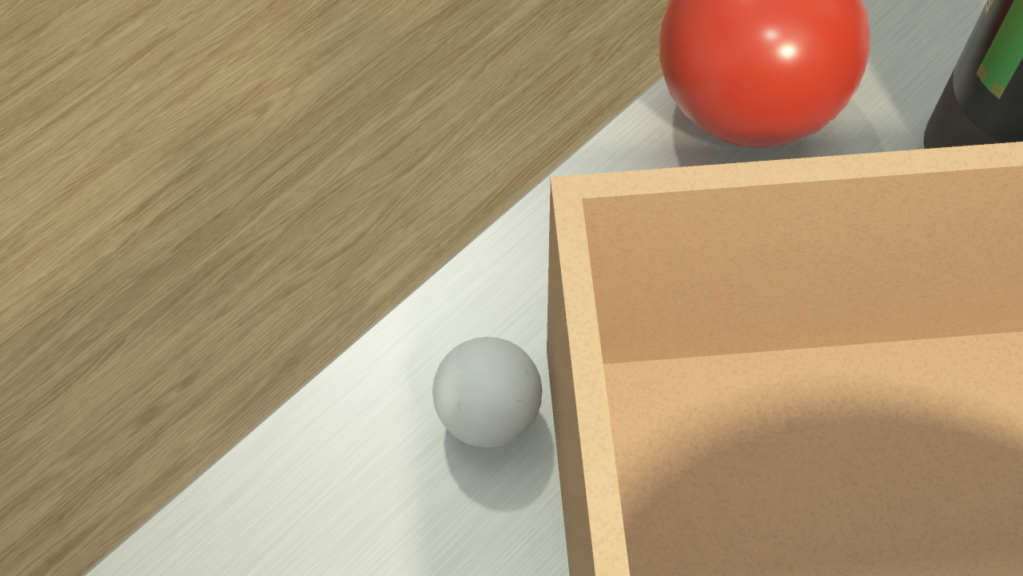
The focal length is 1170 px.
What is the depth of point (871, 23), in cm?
52.9
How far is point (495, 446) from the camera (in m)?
0.434
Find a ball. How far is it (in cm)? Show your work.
Pixel: (487, 391)
Endpoints: (432, 392), (541, 392)
Apparent size = 541 − 432 = 109 px
Real size ≈ 3.8 cm
Distance = focal length × real size ÷ apparent size = 1170 × 3.8 ÷ 109 = 40.8 cm
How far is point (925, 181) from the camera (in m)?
0.350
